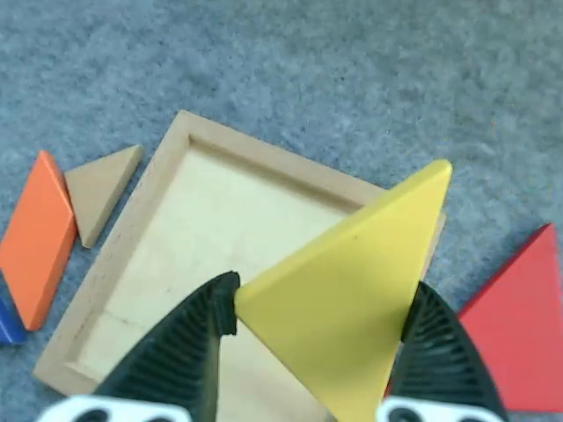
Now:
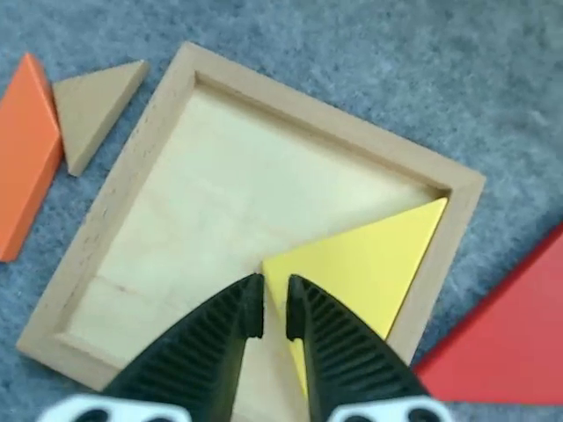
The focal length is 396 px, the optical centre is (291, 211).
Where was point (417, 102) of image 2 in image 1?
[378, 148]
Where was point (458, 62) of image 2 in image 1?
[409, 110]
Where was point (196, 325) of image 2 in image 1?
on the gripper
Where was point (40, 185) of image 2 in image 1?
[57, 261]
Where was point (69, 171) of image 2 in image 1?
[83, 244]
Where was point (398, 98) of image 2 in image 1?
[361, 147]
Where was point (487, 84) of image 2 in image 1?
[437, 125]
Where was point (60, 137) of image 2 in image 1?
[73, 217]
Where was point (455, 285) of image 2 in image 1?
hidden
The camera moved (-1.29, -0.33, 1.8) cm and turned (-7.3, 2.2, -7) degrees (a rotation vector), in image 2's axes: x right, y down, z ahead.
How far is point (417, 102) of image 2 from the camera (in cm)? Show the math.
In image 1: (378, 148)
Lens distortion: small
Without the rotation = (378, 148) rotated by (7.3, -2.2, 7) degrees = (375, 106)
Disparity in x = 375 − 417 = -42 px
Pixels from centre = 375 − 291 = 84 px
Depth = (focal length × move right − pixels from centre × move ahead) ÷ disparity = (396 × (-1.29) − 84 × 1.8) ÷ (-42) = (-510.84 − 151.2) ÷ (-42) = -662.04 ÷ (-42) = 15.8 cm
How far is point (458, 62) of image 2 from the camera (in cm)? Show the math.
In image 1: (409, 110)
Lens distortion: small
Without the rotation = (409, 110) rotated by (7.3, -2.2, 7) degrees = (412, 71)
Disparity in x = 412 − 458 = -46 px
Pixels from centre = 412 − 291 = 121 px
Depth = (focal length × move right − pixels from centre × move ahead) ÷ disparity = (396 × (-1.29) − 121 × 1.8) ÷ (-46) = (-510.84 − 217.8) ÷ (-46) = -728.64 ÷ (-46) = 15.8 cm
